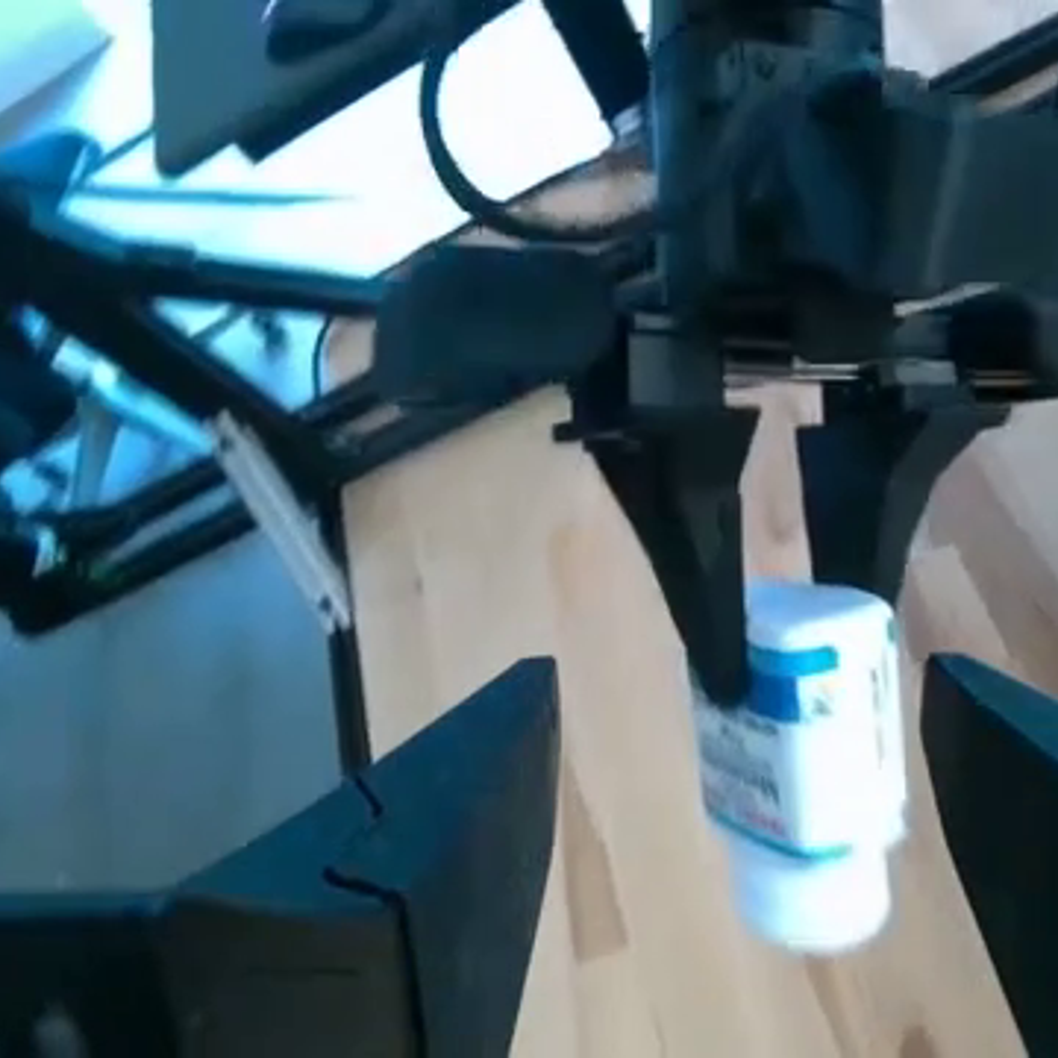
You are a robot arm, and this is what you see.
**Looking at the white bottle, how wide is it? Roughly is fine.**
Around 0.05 m, I'd say.

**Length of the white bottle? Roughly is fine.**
Best guess, 0.09 m.

